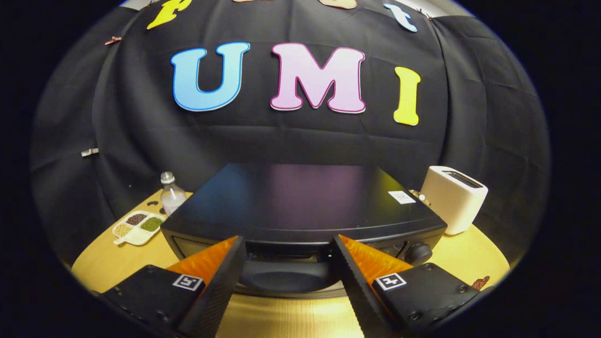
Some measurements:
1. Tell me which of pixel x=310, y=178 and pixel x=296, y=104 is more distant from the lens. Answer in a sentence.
Looking at pixel x=310, y=178 and pixel x=296, y=104, the one further back is pixel x=296, y=104.
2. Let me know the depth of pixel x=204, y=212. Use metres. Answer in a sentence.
The camera is separated from pixel x=204, y=212 by 0.174 metres.
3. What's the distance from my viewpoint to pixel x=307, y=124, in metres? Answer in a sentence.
The range from the camera to pixel x=307, y=124 is 0.630 metres.
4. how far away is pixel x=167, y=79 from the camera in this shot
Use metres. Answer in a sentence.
In camera coordinates, pixel x=167, y=79 has a depth of 0.482 metres.
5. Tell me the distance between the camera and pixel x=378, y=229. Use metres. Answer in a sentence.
The distance between the lens and pixel x=378, y=229 is 0.159 metres.
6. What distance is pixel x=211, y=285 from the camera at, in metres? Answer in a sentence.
The camera depth at pixel x=211, y=285 is 0.065 metres.
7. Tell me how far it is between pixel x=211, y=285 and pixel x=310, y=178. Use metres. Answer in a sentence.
The straight-line distance between pixel x=211, y=285 and pixel x=310, y=178 is 0.225 metres.
